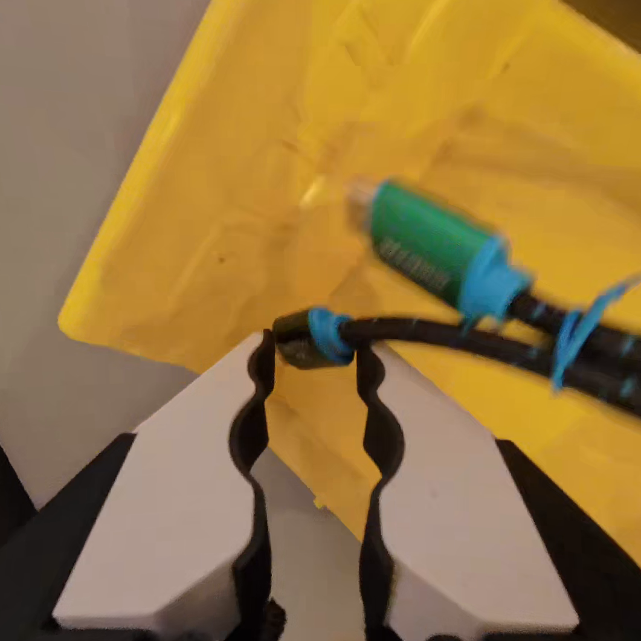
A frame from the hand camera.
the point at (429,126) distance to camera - 16.5 cm
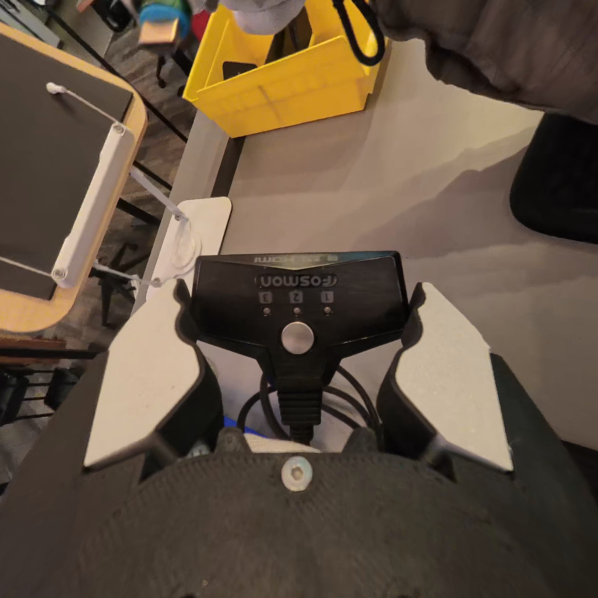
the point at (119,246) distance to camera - 212.8 cm
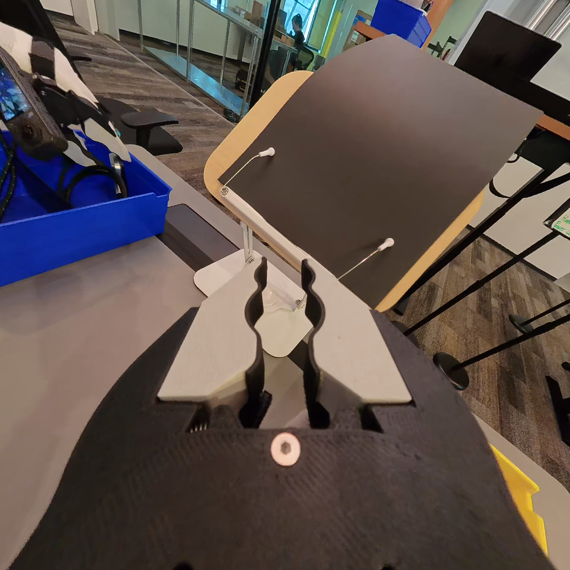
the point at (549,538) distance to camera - 35.8 cm
